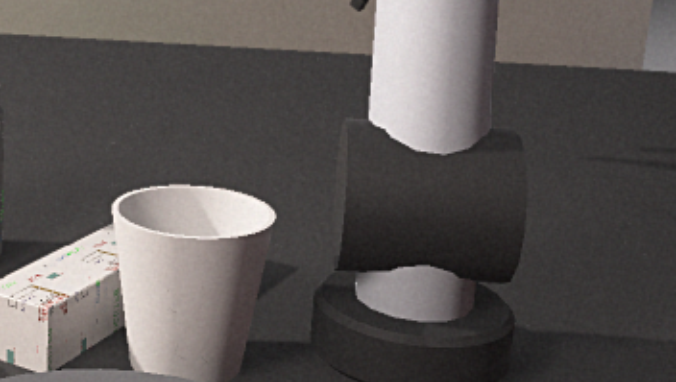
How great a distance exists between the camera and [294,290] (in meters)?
0.75

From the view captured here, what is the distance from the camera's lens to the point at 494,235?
61.4cm

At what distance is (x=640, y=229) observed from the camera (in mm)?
951

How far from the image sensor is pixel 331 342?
641 mm

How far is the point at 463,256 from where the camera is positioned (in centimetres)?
62.1

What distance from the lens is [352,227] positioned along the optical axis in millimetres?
610

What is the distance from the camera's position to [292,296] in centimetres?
74.3
